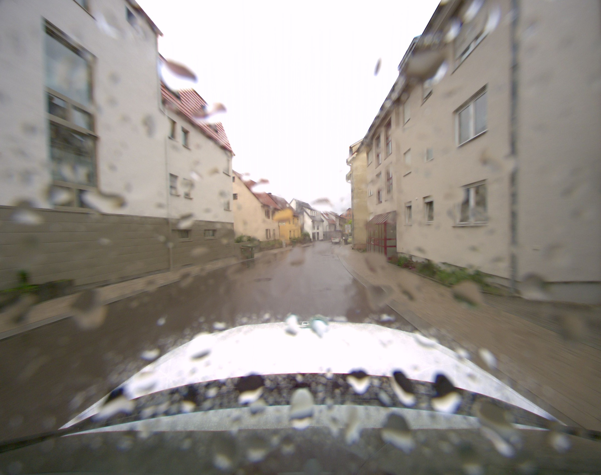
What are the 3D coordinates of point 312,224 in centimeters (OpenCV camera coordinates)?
(189, -291, 5682)

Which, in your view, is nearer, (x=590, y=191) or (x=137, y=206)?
(x=590, y=191)

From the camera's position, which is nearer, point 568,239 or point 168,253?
point 568,239

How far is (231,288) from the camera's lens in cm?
695

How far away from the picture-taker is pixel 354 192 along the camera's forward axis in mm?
26040

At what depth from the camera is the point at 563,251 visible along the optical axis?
5.58 meters

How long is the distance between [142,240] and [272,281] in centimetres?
633

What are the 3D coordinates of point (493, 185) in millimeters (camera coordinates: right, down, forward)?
(5343, -1405, 6355)

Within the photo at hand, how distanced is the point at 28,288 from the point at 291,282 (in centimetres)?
684

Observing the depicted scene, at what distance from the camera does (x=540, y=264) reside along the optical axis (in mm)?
5601

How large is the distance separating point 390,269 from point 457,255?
2.51 metres

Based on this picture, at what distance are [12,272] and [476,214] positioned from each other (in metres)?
13.2

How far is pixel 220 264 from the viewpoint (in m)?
13.7

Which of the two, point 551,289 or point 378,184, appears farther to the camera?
point 378,184

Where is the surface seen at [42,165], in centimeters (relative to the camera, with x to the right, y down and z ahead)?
(-736, -196, 632)

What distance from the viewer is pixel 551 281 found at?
18.5ft

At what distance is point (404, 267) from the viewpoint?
9.75 metres

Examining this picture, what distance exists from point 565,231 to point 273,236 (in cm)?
2942

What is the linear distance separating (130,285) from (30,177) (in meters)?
3.88

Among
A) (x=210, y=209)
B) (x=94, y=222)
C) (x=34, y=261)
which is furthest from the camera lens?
(x=210, y=209)

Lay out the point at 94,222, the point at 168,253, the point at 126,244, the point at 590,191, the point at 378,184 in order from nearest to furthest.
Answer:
the point at 590,191 < the point at 94,222 < the point at 126,244 < the point at 168,253 < the point at 378,184

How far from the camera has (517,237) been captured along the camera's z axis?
5673 millimetres

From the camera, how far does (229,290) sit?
6761mm
